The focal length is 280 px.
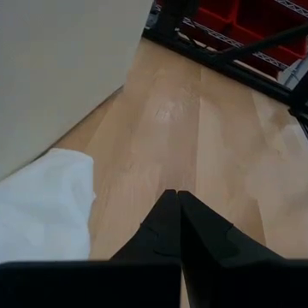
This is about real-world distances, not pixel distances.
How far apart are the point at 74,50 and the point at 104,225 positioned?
0.469 ft

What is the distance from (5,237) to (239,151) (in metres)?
0.333

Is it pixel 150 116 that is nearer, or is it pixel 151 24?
pixel 150 116

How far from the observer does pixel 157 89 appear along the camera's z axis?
0.459 metres

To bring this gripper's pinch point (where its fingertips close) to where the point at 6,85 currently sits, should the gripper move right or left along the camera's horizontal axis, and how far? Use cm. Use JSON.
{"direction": "left", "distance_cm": 9.7}

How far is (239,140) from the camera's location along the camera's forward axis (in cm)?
43.7

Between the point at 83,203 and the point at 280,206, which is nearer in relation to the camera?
the point at 83,203

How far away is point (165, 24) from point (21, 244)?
0.586 m

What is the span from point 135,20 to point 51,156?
0.188m

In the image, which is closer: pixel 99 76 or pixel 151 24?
pixel 99 76

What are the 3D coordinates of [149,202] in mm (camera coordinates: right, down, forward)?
(-5, 47, 270)

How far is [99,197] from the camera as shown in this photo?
0.251m

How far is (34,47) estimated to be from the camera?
16.8cm

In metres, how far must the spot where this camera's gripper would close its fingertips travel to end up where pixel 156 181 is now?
0.187

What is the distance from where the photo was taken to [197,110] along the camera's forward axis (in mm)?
459

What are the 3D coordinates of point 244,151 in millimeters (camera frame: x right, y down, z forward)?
(136, -3, 417)

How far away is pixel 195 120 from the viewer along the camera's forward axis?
0.431m

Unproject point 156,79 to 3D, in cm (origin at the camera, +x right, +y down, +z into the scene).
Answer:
(0.5, -12.9, 48.6)

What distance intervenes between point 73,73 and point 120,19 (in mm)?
85

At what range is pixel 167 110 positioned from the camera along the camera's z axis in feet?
1.377

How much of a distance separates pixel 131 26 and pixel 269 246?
286 millimetres

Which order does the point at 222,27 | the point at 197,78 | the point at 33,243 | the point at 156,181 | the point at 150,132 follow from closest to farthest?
the point at 33,243 → the point at 156,181 → the point at 150,132 → the point at 197,78 → the point at 222,27

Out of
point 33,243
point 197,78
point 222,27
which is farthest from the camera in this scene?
point 222,27

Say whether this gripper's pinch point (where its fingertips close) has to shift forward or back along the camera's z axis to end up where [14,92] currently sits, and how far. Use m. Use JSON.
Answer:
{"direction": "forward", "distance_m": 0.062}

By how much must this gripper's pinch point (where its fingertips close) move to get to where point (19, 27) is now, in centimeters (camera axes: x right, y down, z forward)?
(-8.3, -8.8, 3.9)

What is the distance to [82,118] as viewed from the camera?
1.024 feet

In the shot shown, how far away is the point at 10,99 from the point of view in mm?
171
